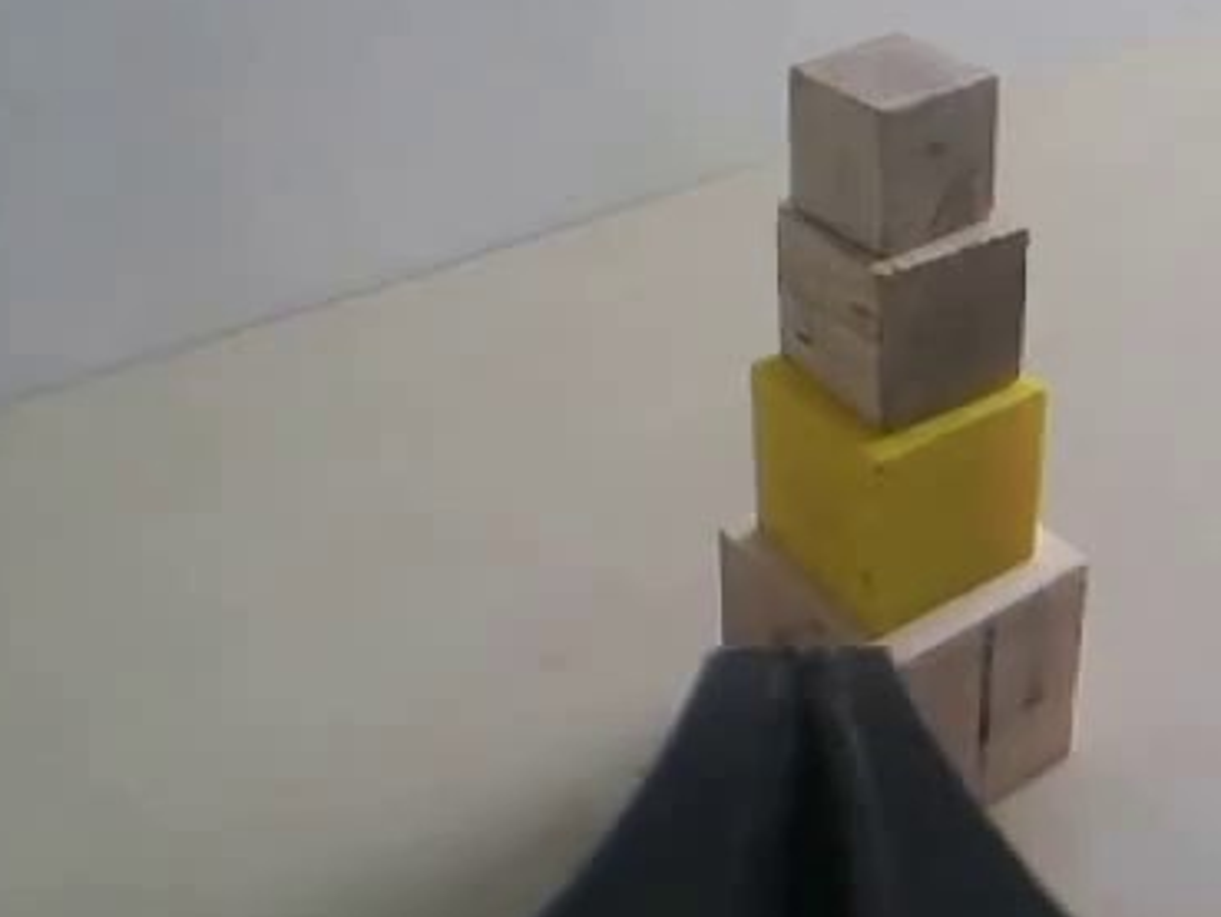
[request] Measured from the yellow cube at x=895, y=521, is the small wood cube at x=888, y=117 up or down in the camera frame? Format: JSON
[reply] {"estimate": "up"}
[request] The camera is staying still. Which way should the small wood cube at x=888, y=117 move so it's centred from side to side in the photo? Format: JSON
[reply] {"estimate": "left"}
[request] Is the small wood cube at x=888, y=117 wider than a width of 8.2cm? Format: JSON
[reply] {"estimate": false}
